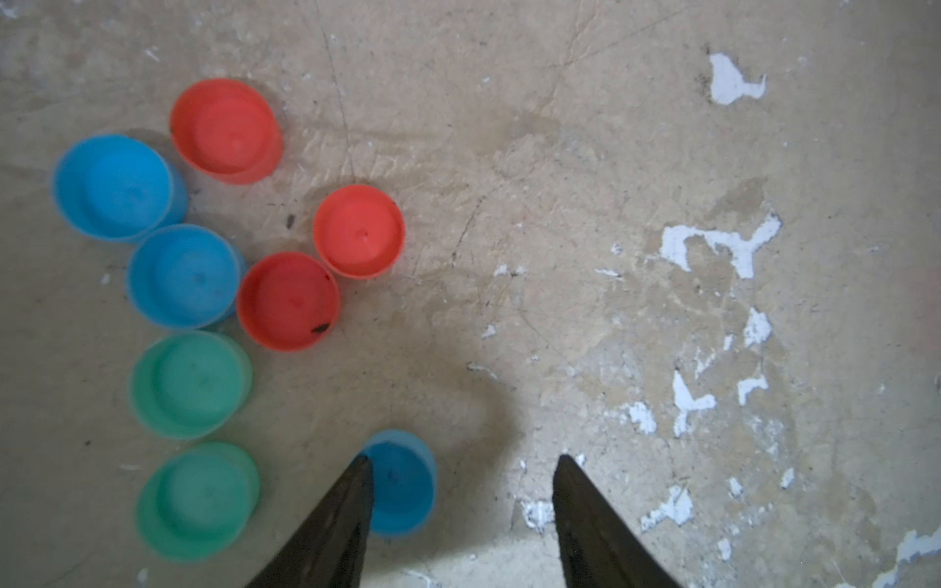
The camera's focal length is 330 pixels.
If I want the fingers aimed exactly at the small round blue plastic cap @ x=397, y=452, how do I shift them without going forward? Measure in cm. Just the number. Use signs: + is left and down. (+2.1, -0.1)
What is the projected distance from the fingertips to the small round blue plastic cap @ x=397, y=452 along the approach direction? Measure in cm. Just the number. 0.7
